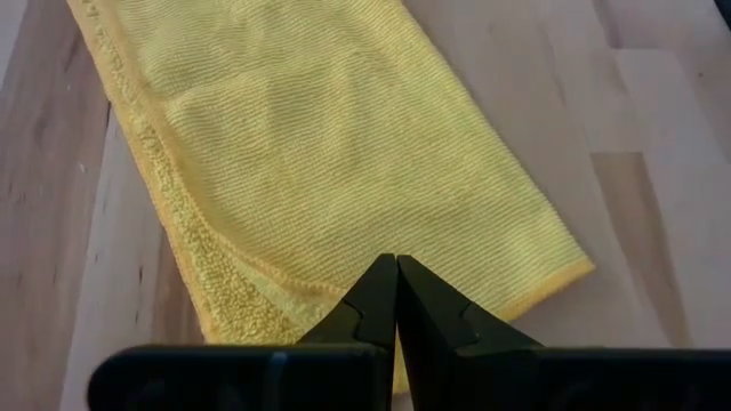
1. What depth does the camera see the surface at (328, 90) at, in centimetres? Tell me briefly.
From where the picture was taken, the surface at (328, 90) is about 18.0 centimetres away.
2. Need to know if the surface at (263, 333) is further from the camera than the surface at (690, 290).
no
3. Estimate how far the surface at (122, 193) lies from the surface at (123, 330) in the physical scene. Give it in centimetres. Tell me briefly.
distance from the surface at (123, 330) to the surface at (122, 193) is roughly 5.4 centimetres
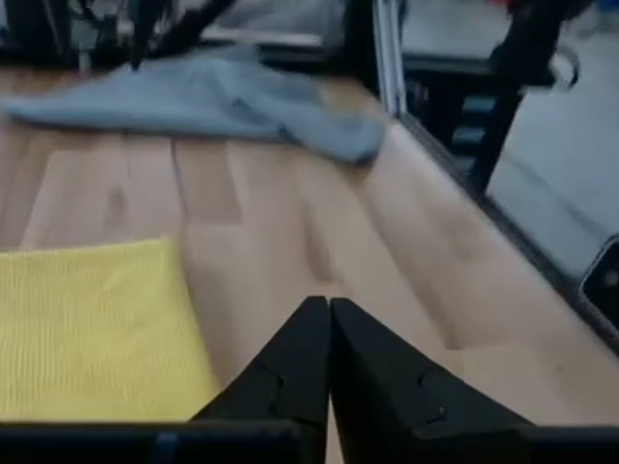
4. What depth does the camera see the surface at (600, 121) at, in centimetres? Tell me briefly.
From where the picture was taken, the surface at (600, 121) is about 335.0 centimetres away.
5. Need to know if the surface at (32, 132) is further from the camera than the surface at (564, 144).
no
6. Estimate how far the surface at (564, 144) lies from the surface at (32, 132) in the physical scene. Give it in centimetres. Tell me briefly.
distance from the surface at (32, 132) to the surface at (564, 144) is roughly 304.5 centimetres
